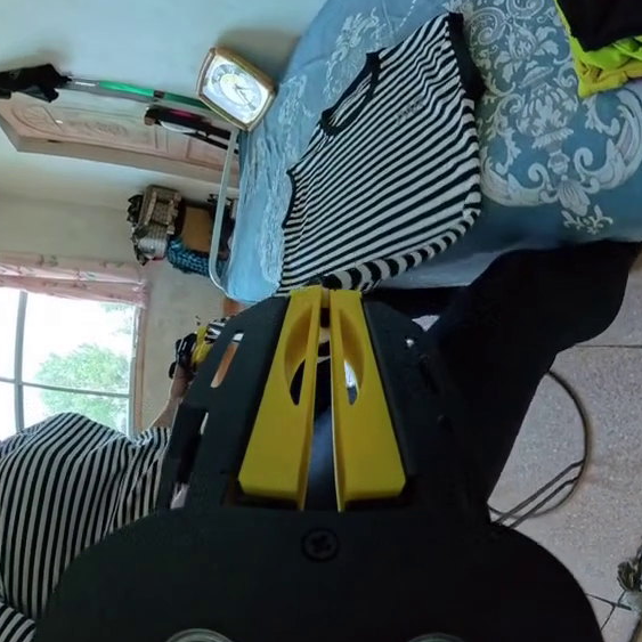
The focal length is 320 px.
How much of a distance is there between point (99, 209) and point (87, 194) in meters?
0.353

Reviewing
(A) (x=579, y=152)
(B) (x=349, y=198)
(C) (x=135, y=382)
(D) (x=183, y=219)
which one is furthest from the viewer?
(C) (x=135, y=382)

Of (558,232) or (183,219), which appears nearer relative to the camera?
(558,232)

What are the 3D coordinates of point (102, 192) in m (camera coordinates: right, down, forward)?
(-2.729, -1.552, 3.221)

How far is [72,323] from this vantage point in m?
3.692

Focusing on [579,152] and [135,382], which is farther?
[135,382]

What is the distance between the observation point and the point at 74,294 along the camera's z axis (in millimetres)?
3508

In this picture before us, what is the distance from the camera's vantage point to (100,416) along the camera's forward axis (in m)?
3.877

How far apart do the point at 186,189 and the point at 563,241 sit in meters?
3.684

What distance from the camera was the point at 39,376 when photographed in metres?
3.500

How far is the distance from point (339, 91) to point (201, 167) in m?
2.669

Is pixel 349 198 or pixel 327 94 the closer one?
pixel 349 198

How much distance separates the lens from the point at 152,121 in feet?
5.815

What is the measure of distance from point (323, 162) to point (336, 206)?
0.200m

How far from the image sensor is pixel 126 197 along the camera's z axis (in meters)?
3.411

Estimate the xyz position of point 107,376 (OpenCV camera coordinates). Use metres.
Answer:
(-3.049, 0.840, 3.975)

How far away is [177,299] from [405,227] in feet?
13.953

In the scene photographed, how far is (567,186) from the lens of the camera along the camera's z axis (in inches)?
11.36

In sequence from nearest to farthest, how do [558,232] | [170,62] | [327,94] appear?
[558,232], [327,94], [170,62]

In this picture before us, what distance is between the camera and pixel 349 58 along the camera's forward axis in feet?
2.609

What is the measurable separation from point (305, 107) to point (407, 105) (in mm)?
718

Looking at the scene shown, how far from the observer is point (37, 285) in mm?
3269

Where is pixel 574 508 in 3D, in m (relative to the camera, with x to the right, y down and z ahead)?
(0.796, 0.609, 0.726)
